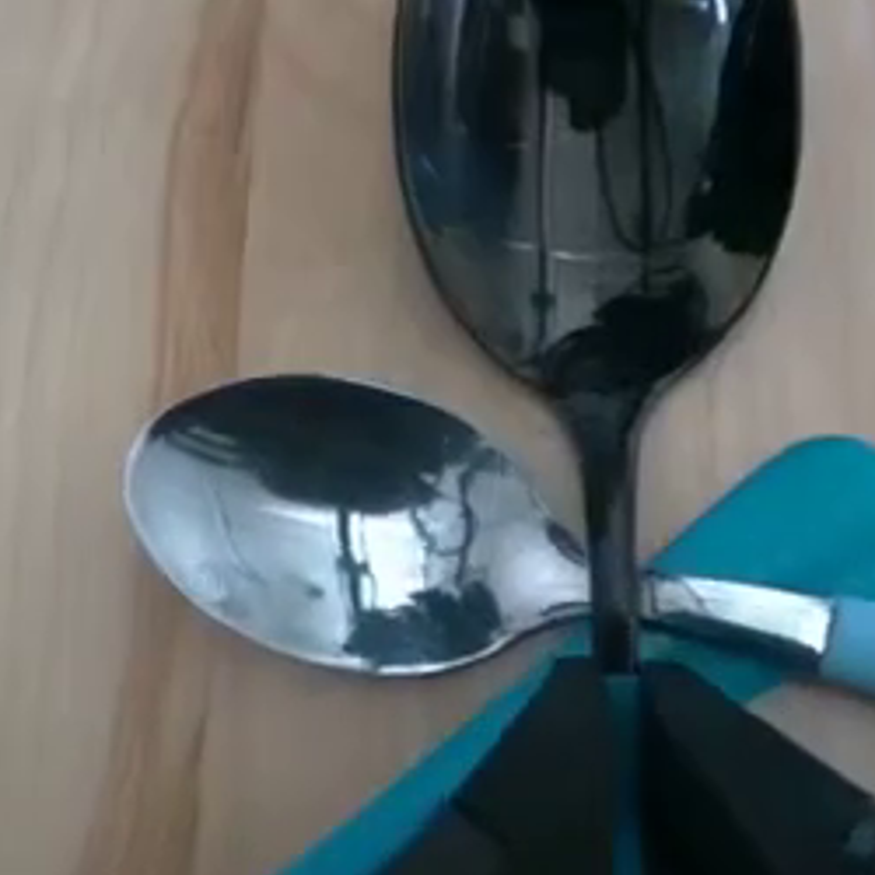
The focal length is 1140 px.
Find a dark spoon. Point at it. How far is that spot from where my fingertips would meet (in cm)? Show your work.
Where the fingertips would meet: at (615, 704), depth ≈ 10.9 cm
Dark spoon: at (596, 96), depth ≈ 11.4 cm
Ahead = object depth − fingertip depth = 11.4 − 10.9 = 0.5 cm
Right of the fingertips ≈ -0.1 cm
Down from the fingertips ≈ -6.0 cm
Straight-line distance = √(ahead² + right² + down²) = √(0.5² + (-0.1)² + (-6.0)²) = 6.0 cm
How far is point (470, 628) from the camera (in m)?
0.110
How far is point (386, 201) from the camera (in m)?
0.120
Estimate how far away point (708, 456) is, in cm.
11.3
